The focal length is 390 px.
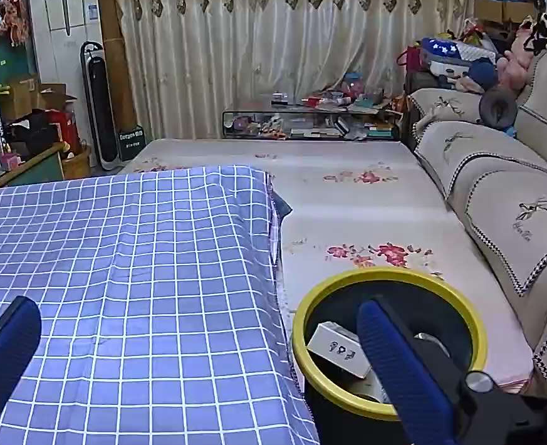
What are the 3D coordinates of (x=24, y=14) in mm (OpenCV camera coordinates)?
(-1618, -1406, 1906)

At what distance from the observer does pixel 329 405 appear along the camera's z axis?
347 millimetres

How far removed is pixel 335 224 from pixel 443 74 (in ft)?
4.24

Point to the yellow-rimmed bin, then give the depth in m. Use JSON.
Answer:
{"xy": [390, 283], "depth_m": 0.500}

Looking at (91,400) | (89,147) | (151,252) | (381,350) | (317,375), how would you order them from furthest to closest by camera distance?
(89,147) → (151,252) → (317,375) → (91,400) → (381,350)

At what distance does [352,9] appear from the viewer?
2.49m

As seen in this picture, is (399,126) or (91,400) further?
(399,126)

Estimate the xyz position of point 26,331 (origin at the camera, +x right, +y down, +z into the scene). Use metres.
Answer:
(-0.067, 0.032, 0.089)

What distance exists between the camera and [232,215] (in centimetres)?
54.0

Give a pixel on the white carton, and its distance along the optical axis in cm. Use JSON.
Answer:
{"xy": [338, 349], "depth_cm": 38.2}

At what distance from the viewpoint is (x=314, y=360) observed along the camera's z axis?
1.285ft

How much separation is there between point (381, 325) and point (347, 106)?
2.65 metres

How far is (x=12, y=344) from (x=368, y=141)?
257.7cm

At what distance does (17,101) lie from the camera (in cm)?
178.5

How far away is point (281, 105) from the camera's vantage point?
9.038ft

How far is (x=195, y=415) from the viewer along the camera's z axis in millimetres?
267

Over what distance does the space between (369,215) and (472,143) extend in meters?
0.60

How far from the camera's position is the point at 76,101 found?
2.30 meters

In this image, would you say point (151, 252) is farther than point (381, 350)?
Yes
